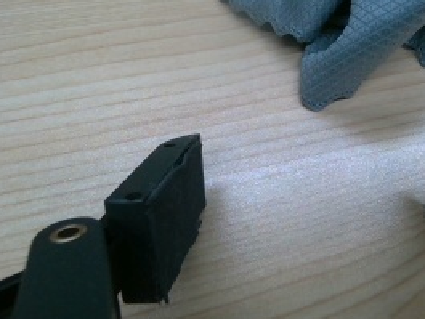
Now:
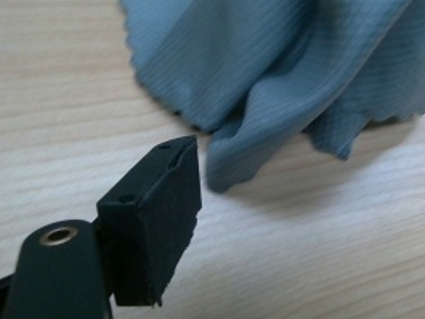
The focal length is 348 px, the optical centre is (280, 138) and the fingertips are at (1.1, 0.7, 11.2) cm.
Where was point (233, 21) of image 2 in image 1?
out of view
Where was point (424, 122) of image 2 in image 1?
out of view
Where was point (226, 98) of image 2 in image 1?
out of view
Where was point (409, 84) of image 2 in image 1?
out of view
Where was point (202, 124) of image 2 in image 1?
[296, 33]
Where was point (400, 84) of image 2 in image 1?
out of view
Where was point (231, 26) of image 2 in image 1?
out of view
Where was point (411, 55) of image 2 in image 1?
out of view
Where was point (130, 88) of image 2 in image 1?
[213, 5]
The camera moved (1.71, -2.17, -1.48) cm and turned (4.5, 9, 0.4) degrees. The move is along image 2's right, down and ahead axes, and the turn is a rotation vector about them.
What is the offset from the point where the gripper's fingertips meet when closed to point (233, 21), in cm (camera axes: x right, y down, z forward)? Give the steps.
In image 1: out of view, so can't triangulate
Estimated depth ~ 12.8 cm
Right of the camera = (x - centre x) * depth / focal length = (233 - 280) * 12.8 / 348 = -1.7 cm
Down from the camera = (y - centre y) * depth / focal length = (21 - 138) * 12.8 / 348 = -4.3 cm
From the fingertips = (right, down, depth) - fingertips = (-1.7, -4.3, 12.8) - (1.1, 0.7, 11.2) = (-2.8, -5.0, 1.6) cm
If I closed now, would that point be between the fingertips? no
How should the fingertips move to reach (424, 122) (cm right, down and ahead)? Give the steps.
In image 1: out of view, so can't triangulate
Estimated depth ~ 17.3 cm
Right of the camera = (x - centre x) * depth / focal length = (424 - 280) * 17.3 / 348 = 7.2 cm
Down from the camera = (y - centre y) * depth / focal length = (122 - 138) * 17.3 / 348 = -0.8 cm
From the fingertips = (right, down, depth) - fingertips = (7.2, -0.8, 17.3) - (1.1, 0.7, 11.2) = (6.1, -1.5, 6.1) cm
If I closed now, would that point be between the fingertips? no
